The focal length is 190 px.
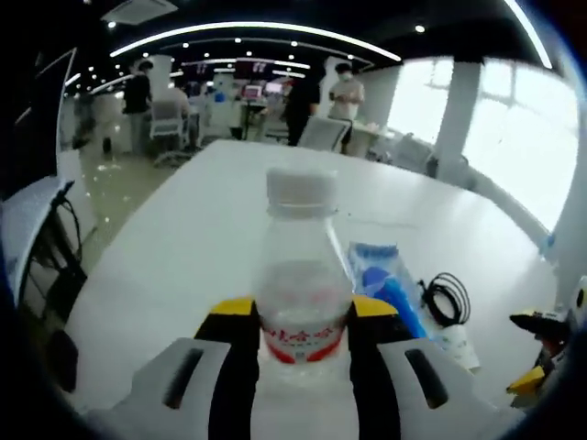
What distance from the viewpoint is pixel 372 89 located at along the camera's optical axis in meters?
4.38

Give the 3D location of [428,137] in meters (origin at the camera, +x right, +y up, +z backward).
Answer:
(2.215, 1.353, -2.664)

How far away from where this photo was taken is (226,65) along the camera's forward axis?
382.9cm

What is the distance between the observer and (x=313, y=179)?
7.3 centimetres

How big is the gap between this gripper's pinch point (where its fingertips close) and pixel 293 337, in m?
0.04

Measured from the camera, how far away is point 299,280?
80 millimetres

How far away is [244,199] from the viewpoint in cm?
44.0

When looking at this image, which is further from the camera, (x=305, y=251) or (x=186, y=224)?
(x=186, y=224)

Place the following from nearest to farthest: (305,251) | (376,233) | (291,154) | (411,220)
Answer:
(305,251), (376,233), (411,220), (291,154)

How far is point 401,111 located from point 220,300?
452.6 cm

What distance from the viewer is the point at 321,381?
0.507ft

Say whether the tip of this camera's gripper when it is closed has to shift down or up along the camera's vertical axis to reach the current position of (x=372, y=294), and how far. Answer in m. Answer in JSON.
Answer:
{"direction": "down", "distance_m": 0.055}

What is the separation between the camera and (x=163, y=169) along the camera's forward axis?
2156 millimetres

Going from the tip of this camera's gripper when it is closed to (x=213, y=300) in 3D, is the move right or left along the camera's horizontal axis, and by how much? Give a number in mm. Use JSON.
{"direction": "left", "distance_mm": 113}

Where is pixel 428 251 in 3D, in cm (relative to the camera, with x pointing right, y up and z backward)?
(30.4, -8.8, -38.8)

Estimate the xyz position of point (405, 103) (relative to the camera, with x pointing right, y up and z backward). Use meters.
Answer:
(2.200, 2.354, -3.180)

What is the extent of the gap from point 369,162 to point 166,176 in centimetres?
233.2

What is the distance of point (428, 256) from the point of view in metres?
0.37

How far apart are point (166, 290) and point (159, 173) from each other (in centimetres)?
259.0

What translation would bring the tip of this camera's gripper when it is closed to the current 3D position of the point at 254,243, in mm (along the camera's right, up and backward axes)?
(-78, 1, -202)

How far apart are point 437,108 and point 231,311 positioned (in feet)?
12.35

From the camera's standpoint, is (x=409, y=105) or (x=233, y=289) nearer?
(x=233, y=289)

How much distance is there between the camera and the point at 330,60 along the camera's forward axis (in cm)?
412.5

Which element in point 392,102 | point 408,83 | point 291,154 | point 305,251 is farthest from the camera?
point 392,102

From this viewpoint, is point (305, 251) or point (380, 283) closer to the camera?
point (305, 251)

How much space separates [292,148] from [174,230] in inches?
27.58

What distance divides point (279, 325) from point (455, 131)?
328.4cm
